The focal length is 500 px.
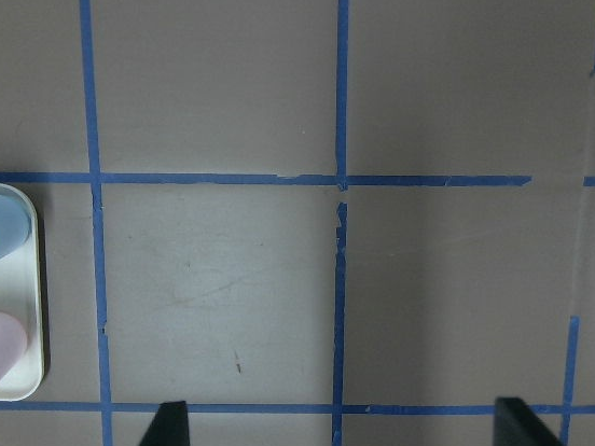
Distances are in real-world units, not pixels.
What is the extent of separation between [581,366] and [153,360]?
17.41 inches

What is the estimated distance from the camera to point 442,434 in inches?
20.61

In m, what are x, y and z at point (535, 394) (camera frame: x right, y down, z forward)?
(0.248, 0.179, 0.517)

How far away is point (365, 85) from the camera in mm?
476

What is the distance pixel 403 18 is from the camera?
1.536ft

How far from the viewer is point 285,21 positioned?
1.537 ft

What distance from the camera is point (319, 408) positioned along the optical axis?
0.52 metres

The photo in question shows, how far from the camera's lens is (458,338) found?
1.672ft

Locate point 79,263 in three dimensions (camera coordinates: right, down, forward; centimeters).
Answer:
(-21.8, 4.0, 50.0)

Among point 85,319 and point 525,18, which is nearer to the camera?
point 525,18

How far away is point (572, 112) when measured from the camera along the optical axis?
18.87 inches

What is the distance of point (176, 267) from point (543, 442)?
42.3cm

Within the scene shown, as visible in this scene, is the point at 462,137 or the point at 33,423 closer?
the point at 462,137

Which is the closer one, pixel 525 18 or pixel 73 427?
pixel 525 18

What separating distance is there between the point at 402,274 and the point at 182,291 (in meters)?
0.22

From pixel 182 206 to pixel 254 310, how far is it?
0.417 ft

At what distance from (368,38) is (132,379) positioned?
414 mm

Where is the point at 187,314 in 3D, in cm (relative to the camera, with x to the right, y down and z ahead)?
(-11.2, 9.2, 50.7)

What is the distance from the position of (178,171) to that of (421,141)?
23.8cm

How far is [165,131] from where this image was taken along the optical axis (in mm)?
482

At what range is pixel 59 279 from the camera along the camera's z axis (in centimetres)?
50.2
